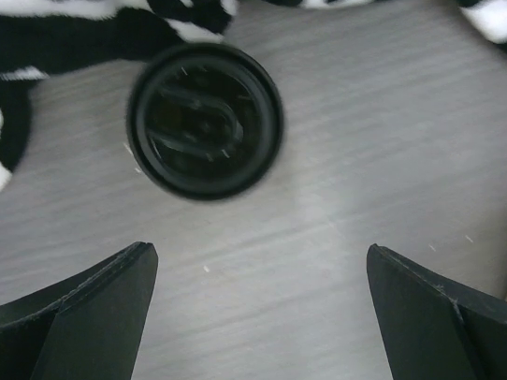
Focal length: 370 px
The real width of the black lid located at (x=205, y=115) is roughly 0.08 m.
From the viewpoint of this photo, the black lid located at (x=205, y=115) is 0.19 m away.
